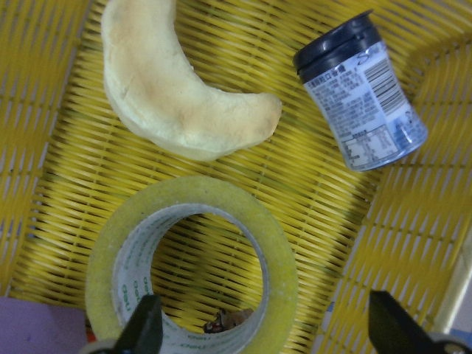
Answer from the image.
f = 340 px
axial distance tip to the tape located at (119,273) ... 0.8 inches.
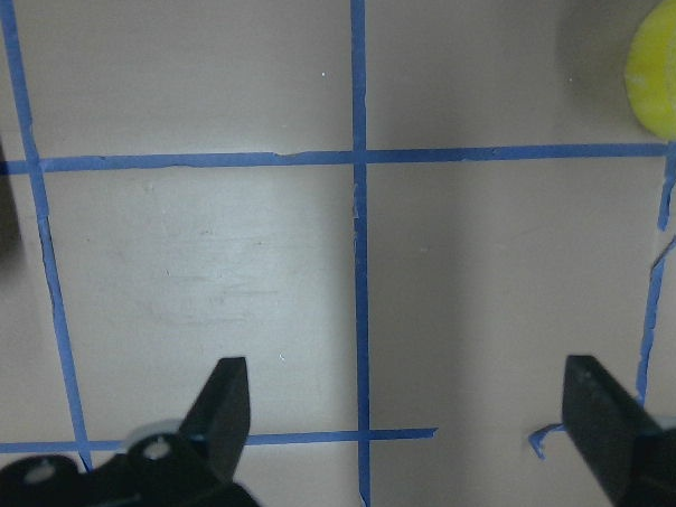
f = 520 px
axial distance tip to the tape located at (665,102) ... 8.4 inches.
